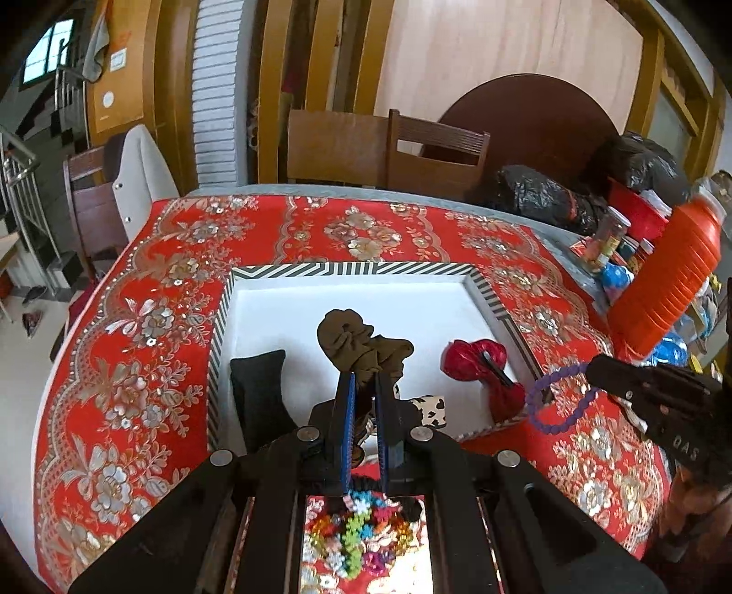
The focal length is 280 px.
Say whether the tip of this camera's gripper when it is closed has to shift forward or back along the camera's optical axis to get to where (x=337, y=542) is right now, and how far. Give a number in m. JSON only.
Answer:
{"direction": "forward", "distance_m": 0.025}

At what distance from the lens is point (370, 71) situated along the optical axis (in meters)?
0.722

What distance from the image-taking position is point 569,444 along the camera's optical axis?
23.7cm

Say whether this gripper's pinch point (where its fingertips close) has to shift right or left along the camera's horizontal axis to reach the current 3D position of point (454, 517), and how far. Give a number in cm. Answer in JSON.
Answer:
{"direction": "right", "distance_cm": 1.9}

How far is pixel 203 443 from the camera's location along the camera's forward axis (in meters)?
0.198

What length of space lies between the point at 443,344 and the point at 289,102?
3.514ft

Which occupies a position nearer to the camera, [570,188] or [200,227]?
[200,227]

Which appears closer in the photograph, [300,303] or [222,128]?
[300,303]

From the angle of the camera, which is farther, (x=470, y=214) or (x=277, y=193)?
(x=470, y=214)

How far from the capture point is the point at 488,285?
354 millimetres

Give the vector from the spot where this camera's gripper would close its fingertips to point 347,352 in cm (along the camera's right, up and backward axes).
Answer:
(-0.9, 1.3, -0.3)

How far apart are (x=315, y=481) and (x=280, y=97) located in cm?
110.4

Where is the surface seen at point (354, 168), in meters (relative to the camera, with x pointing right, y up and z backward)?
(-0.042, 0.496, -0.922)

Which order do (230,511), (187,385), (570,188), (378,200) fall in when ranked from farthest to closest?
(570,188)
(378,200)
(187,385)
(230,511)

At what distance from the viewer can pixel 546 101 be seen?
2.595 ft

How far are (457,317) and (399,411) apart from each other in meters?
0.281

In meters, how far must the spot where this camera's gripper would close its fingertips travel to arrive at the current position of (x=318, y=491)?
0.069

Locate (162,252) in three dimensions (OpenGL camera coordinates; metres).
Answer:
(-0.334, 0.089, -0.365)

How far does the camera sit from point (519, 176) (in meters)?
0.761

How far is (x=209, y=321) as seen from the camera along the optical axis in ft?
0.960

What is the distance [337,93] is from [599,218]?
3.749ft

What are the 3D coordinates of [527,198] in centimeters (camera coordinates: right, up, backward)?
(52.4, 35.3, -76.3)

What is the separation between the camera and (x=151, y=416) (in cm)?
19.9

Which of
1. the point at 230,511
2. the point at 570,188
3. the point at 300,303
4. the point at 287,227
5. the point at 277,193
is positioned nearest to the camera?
the point at 230,511

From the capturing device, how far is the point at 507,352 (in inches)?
12.52

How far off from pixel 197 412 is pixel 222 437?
45 millimetres

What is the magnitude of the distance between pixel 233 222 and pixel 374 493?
1.515 feet
